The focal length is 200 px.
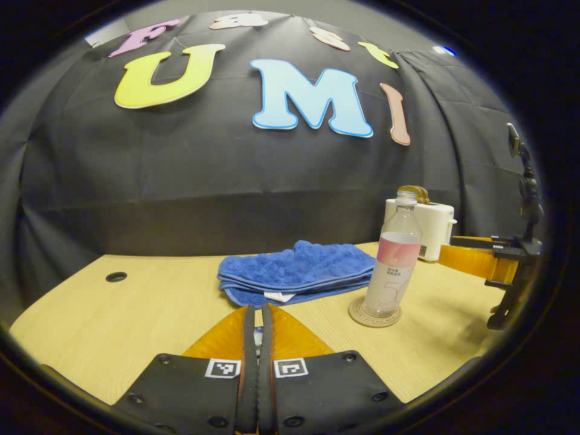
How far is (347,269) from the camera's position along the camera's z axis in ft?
1.206

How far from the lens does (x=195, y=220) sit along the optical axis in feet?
1.485

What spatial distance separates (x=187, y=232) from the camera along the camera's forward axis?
17.82 inches

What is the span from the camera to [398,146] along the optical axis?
57.1 centimetres

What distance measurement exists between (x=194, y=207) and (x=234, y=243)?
15.3 cm

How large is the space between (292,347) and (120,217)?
55.3cm

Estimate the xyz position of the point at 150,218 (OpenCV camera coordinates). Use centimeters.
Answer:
(-36.3, 0.1, 41.0)

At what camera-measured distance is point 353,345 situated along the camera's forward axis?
197mm

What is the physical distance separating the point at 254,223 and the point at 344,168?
31.2 centimetres

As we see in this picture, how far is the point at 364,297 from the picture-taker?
1.011 feet

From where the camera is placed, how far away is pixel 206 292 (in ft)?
1.114

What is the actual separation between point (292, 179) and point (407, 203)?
331 millimetres

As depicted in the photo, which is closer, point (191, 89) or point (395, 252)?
point (395, 252)

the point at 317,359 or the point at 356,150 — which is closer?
the point at 317,359

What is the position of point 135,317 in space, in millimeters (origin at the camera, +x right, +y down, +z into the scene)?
(-257, 200, 210)

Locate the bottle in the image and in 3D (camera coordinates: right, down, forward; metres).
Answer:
[394,266], at (0.147, 0.073, 0.233)

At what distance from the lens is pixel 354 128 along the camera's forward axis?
0.510m

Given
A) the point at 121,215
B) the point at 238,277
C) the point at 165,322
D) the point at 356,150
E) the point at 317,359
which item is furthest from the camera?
the point at 356,150
